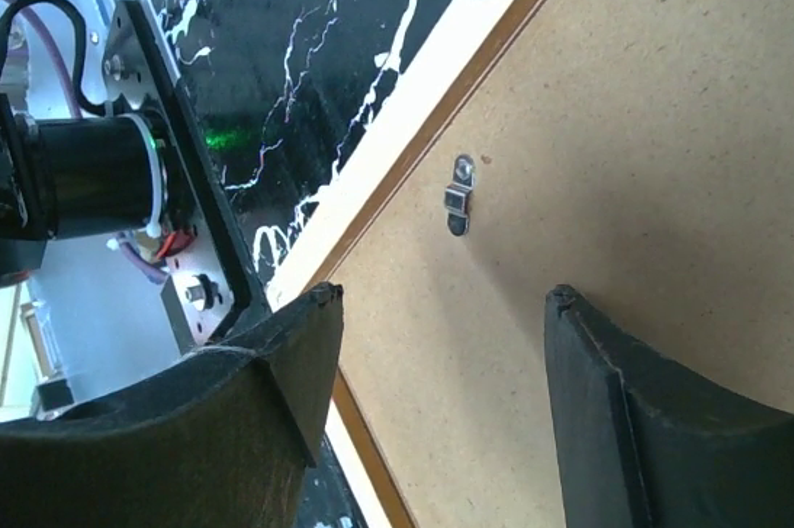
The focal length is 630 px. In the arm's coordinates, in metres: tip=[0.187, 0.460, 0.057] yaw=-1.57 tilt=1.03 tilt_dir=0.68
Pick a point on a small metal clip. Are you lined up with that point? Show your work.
Small metal clip: pixel (459, 187)
Where the gripper would land, going straight down: (508, 279)
Error right in the picture ≈ -0.017 m
Error up in the picture ≈ 0.024 m
Picture right, in the arm's axes = (cos(yaw), sin(yaw)) = (cos(-1.57), sin(-1.57)) = (0.001, -1.000)
Picture up, in the arm's axes = (-sin(yaw), cos(yaw)) = (1.000, 0.001)
Move = error right * picture right + error up * picture up = -0.017 * (0.001, -1.000) + 0.024 * (1.000, 0.001) = (0.024, 0.017) m
Target = tip + move = (0.187, 0.460) + (0.024, 0.017) = (0.211, 0.477) m
Length of the move = sqrt(0.024^2 + 0.017^2) = 0.029 m
Lined up (within 0.02 m)? 0.029 >= 0.02, so no
